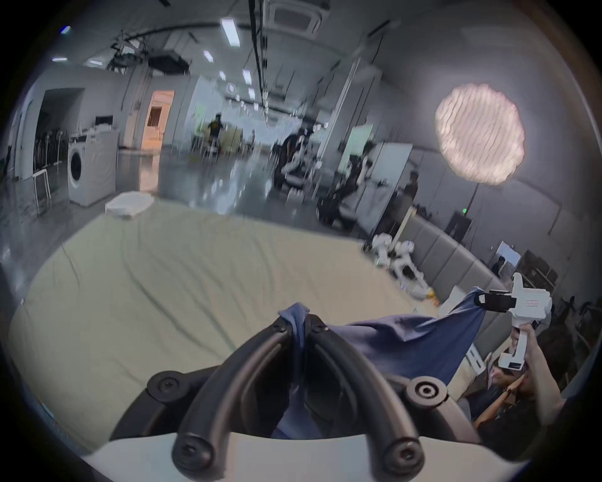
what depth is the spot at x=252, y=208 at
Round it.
254 cm.
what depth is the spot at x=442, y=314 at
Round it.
70 cm.
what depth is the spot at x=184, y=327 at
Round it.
34 cm.
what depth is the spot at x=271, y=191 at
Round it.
368 cm.
